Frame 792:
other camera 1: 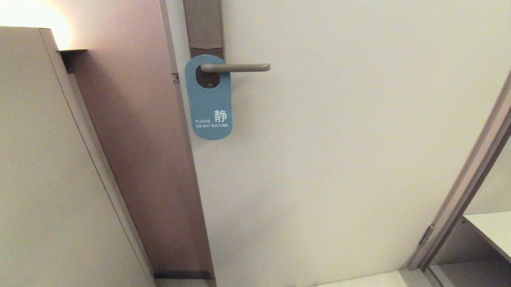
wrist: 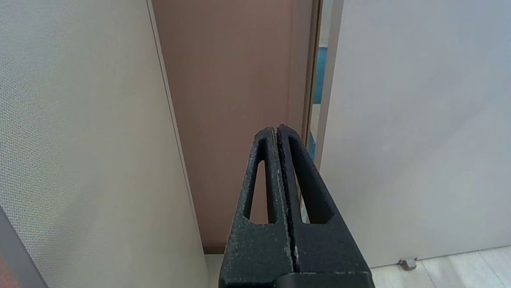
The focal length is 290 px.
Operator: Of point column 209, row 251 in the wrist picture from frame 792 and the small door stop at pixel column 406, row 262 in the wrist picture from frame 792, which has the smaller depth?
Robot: Looks like the small door stop at pixel column 406, row 262 in the wrist picture from frame 792.
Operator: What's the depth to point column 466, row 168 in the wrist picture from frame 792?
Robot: Estimated at 66.4 cm.
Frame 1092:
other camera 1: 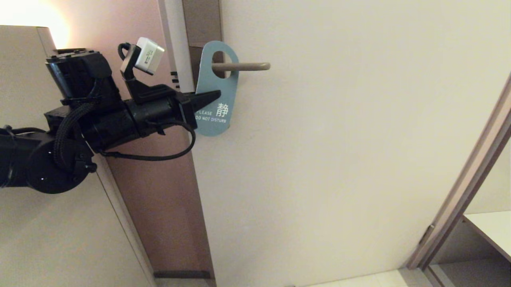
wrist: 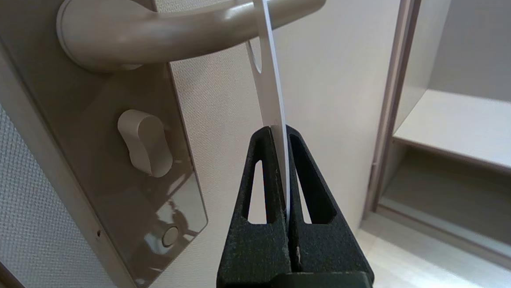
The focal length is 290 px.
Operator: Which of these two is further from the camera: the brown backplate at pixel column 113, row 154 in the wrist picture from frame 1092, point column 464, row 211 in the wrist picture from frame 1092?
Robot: Point column 464, row 211 in the wrist picture from frame 1092 is the more distant one.
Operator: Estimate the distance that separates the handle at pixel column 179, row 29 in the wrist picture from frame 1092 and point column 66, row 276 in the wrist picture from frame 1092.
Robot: approx 16.8 cm
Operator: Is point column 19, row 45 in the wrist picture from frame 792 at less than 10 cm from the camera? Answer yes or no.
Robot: No.
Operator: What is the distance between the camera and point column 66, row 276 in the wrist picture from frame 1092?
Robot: I'd say 17.7 cm.
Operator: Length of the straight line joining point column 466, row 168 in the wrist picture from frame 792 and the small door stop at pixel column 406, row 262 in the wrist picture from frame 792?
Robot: About 33.8 cm, straight-line.
